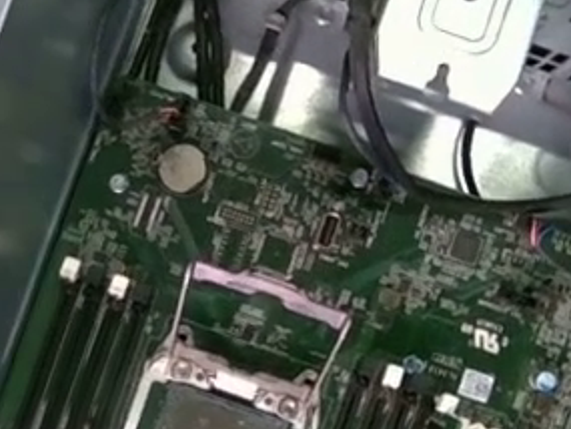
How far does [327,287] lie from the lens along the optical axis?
33.3cm

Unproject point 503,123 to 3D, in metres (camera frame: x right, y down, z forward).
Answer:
(0.096, -0.040, 0.358)

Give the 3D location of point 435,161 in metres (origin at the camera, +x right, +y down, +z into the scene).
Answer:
(0.066, -0.023, 0.357)

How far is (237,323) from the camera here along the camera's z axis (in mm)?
329

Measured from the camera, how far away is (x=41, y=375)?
320 millimetres

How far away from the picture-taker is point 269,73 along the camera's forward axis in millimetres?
357

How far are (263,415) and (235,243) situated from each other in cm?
7.2

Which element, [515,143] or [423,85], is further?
[515,143]

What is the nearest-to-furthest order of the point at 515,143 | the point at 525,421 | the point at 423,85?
the point at 423,85 → the point at 525,421 → the point at 515,143

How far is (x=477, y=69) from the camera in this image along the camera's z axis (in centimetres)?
26.1

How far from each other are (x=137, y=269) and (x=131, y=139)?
0.055 m

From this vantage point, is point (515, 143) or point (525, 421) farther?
point (515, 143)

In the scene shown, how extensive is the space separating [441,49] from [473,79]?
14 millimetres

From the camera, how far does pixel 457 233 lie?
13.30 inches

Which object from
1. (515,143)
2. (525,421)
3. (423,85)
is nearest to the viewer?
(423,85)

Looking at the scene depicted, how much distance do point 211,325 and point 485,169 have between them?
0.138 metres

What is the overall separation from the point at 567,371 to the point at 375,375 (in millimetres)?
82

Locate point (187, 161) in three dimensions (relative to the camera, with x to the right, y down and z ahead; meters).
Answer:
(-0.041, -0.022, 0.329)

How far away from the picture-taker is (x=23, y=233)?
28.9cm

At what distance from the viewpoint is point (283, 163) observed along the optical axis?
0.337m

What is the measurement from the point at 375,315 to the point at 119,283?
0.106m

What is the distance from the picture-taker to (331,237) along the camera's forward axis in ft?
1.055
